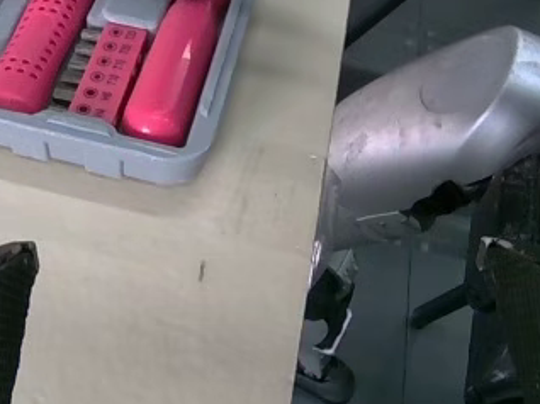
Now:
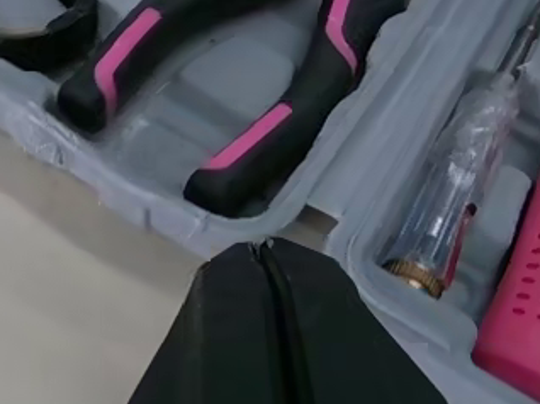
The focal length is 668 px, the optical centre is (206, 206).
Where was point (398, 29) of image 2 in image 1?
out of view
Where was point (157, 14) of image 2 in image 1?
out of view
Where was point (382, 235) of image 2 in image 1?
out of view
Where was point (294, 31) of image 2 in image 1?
out of view
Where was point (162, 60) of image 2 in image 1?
out of view
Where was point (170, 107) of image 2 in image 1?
out of view
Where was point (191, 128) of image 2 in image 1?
out of view
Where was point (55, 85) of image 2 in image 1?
out of view
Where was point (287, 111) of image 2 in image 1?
out of view
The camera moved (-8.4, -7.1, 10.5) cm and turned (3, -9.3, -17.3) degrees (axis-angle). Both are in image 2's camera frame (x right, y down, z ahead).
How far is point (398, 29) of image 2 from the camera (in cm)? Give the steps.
Same point in image 1: out of view, so can't triangulate
Depth by eye ≈ 18.1 cm
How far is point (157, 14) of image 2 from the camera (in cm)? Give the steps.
Same point in image 1: out of view, so can't triangulate
Depth by eye ≈ 16.2 cm
